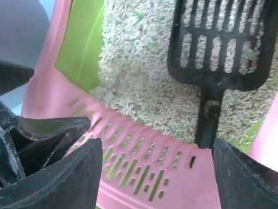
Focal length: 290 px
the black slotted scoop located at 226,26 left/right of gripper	Right.
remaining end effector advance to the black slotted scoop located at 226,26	17.5 centimeters.
